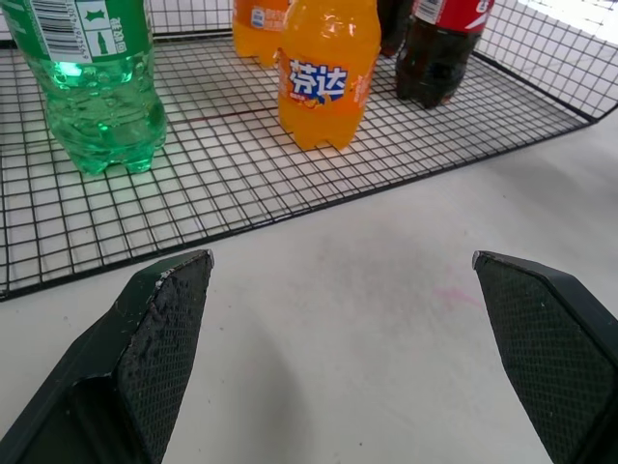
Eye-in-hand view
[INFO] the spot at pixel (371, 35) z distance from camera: 22.6 cm
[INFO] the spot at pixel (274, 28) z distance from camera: 32.2 cm
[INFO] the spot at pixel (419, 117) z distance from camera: 33.9 cm
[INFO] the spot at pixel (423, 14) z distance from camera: 29.9 cm
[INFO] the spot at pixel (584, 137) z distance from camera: 34.5 cm
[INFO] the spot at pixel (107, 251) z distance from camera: 19.3 cm
